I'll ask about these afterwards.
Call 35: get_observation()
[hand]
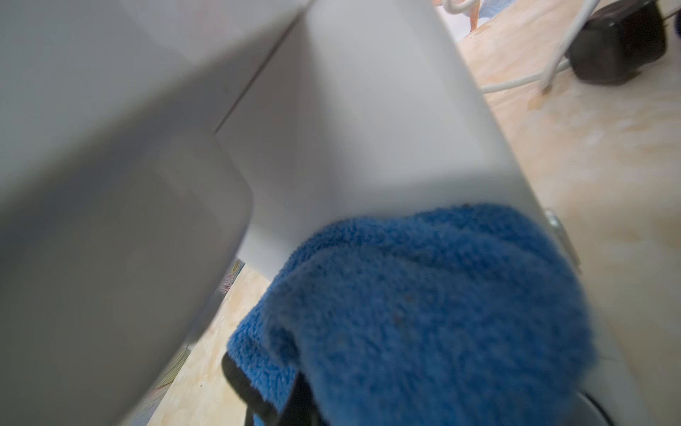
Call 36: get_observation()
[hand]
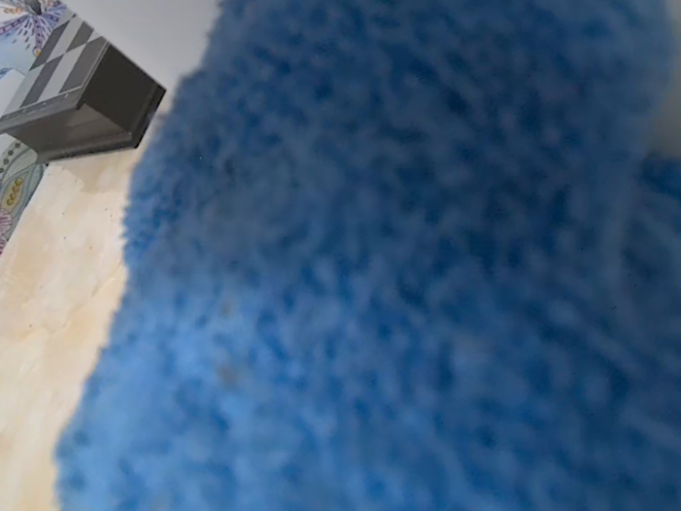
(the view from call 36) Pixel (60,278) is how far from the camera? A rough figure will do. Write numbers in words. thirteen inches
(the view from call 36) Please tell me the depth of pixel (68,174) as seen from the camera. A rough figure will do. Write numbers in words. sixteen inches
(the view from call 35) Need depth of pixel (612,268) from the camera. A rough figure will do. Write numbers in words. four inches
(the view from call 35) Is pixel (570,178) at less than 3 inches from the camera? no
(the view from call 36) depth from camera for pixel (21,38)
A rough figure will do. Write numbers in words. nineteen inches
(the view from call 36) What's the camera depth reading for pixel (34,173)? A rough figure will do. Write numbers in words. nineteen inches
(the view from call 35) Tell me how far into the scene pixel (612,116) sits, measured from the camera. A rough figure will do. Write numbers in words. six inches
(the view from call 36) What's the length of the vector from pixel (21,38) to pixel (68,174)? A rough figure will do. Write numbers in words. six inches
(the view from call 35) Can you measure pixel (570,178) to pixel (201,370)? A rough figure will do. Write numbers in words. eighteen inches
